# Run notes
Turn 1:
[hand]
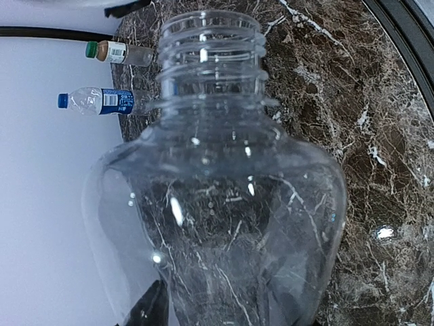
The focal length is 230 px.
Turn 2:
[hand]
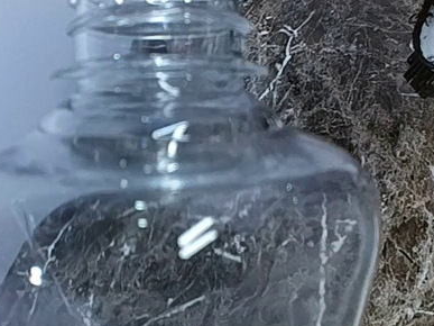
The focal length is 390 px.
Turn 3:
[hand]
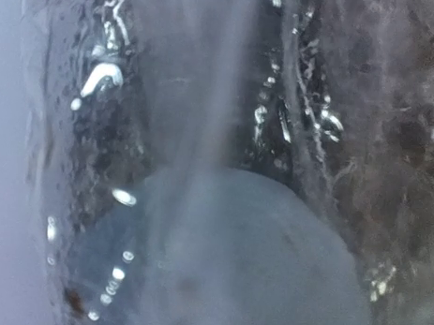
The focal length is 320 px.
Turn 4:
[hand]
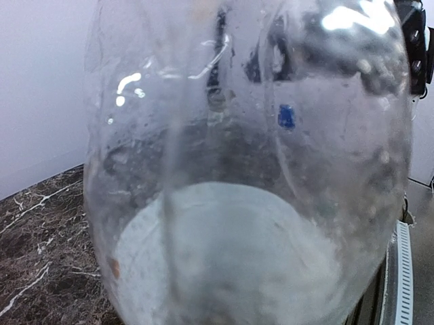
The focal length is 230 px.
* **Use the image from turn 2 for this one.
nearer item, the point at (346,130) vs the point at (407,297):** the point at (407,297)
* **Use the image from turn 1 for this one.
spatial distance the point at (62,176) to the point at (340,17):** 730 mm
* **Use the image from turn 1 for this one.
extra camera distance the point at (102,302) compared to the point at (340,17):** 295 mm
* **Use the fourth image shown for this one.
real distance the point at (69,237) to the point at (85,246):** 43 mm
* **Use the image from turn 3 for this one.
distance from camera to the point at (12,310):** 516 mm
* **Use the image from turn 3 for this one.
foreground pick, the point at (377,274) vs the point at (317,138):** the point at (377,274)
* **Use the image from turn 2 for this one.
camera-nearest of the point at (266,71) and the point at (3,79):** the point at (266,71)
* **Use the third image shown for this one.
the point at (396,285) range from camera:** 239 mm
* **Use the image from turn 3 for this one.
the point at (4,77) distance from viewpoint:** 520 mm
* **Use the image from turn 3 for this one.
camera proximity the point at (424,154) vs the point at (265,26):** the point at (424,154)
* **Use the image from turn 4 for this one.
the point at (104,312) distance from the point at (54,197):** 318 mm
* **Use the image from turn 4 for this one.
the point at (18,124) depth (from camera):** 429 mm
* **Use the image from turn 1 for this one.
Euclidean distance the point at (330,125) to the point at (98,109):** 439 mm
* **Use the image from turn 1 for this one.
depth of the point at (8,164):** 476 mm
